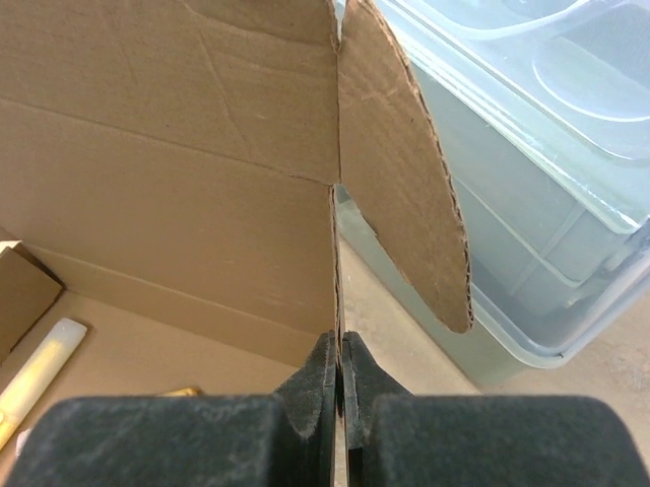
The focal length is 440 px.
Operator: From this vantage point, how far off is the raised lid at (141, 122)? Tell me briefly.
Robot: Maybe 12.7 centimetres.
Operator: Depth of pixel (311, 98) from the viewer? Tell me briefly.
Robot: Looks like 9.5 centimetres.
Operator: Distance of pixel (456, 460) from the lens? Tell me briefly.
Robot: Roughly 3.0 centimetres from the viewpoint.
Operator: What's the distance to pixel (340, 388) from the camera position? Answer in a sentence.
Robot: I'd estimate 9.4 centimetres.
